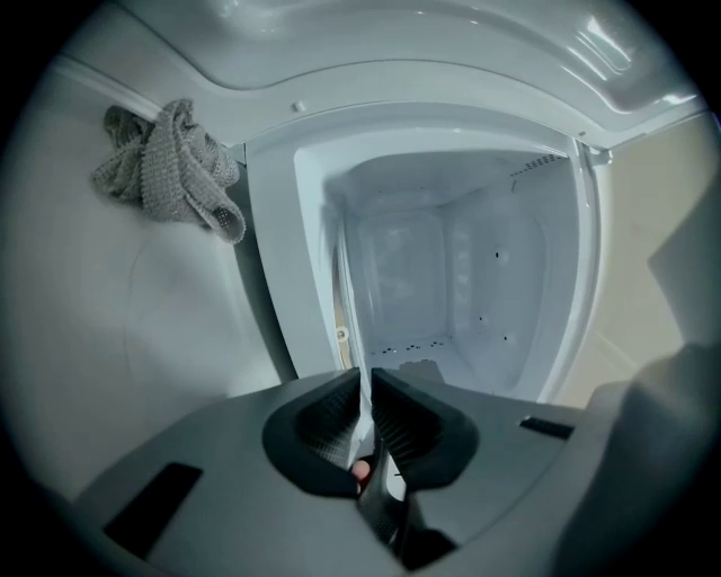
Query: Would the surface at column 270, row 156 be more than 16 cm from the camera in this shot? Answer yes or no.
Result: no
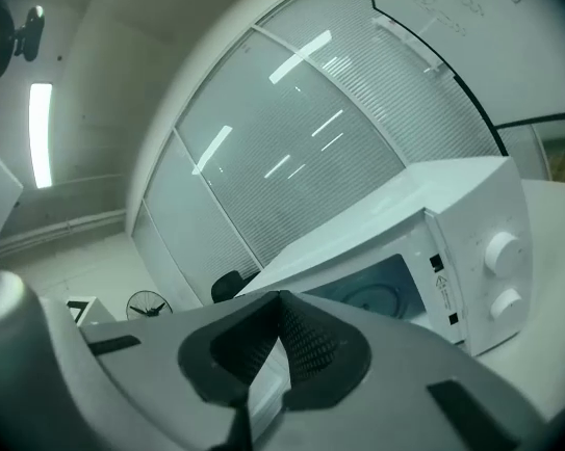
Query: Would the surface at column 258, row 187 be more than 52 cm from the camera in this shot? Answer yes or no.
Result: yes
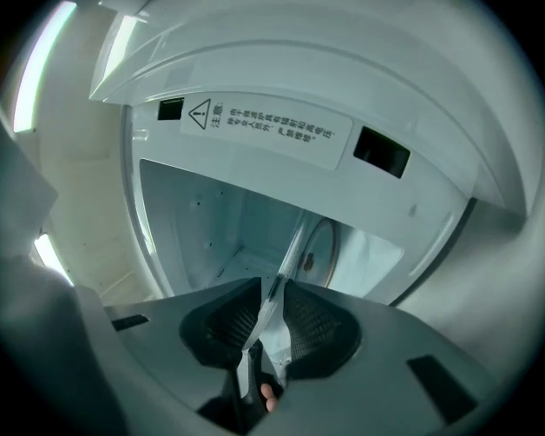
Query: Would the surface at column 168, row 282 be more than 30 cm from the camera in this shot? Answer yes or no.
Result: no
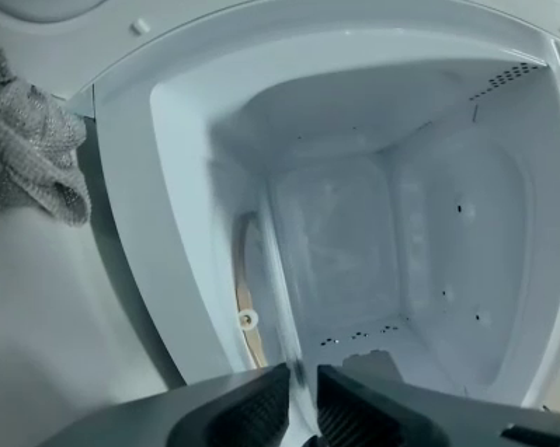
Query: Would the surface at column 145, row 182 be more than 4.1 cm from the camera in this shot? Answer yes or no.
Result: yes
